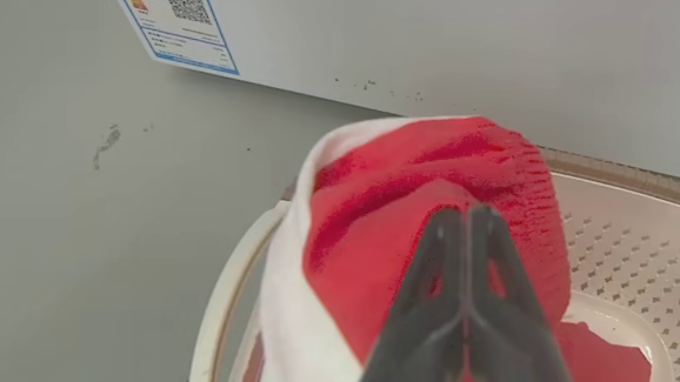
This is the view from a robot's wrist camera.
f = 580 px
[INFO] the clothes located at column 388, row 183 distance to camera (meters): 0.144
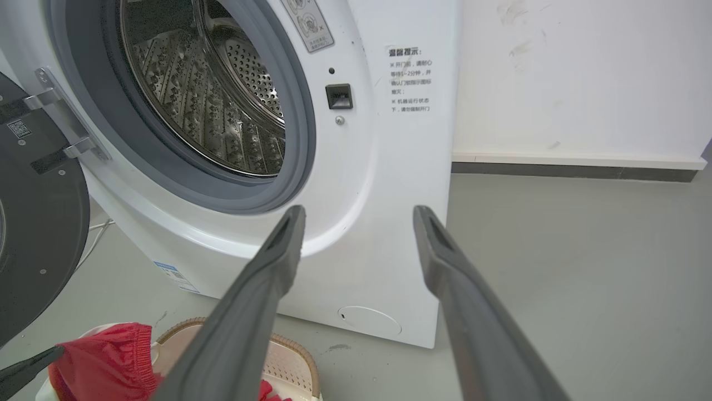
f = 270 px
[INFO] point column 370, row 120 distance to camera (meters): 0.241
